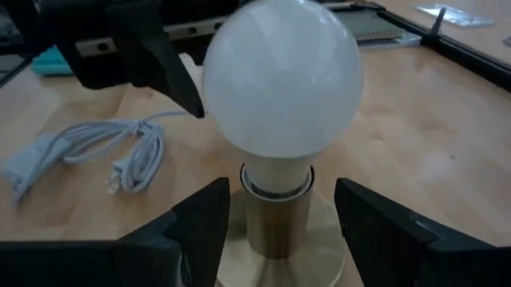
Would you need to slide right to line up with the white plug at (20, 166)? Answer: no
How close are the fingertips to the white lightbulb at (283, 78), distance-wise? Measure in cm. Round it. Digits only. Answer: 5
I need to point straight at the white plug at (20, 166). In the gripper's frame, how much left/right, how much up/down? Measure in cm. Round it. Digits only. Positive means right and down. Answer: [-21, 4]
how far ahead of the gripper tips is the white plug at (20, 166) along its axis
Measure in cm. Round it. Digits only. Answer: 10
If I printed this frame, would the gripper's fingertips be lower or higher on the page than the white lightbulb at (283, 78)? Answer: lower
